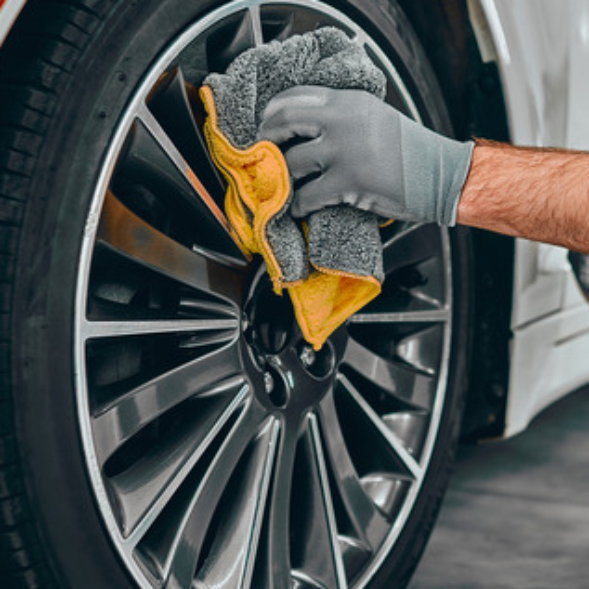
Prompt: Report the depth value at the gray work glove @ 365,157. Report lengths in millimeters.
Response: 1486 millimeters

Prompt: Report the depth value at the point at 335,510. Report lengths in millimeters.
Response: 1649 millimeters

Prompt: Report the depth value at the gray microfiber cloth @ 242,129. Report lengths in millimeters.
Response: 1462 millimeters

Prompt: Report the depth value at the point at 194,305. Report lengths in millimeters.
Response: 1487 millimeters

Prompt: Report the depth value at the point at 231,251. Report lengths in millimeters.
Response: 1507 millimeters

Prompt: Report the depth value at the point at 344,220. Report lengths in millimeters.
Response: 1507 millimeters

